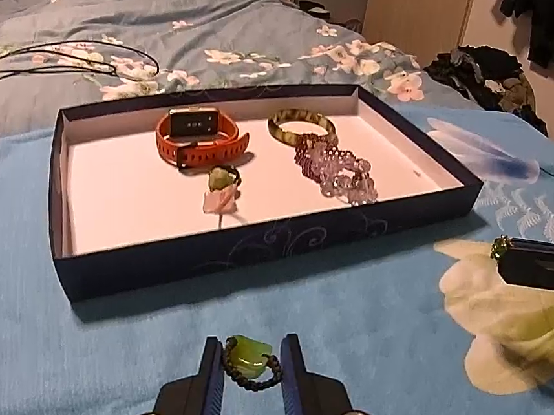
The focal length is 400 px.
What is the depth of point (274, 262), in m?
0.23
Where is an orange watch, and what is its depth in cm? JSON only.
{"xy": [195, 144], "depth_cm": 28.0}
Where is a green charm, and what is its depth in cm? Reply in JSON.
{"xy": [249, 357], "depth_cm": 12.2}
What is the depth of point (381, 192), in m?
0.29
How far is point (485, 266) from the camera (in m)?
0.24
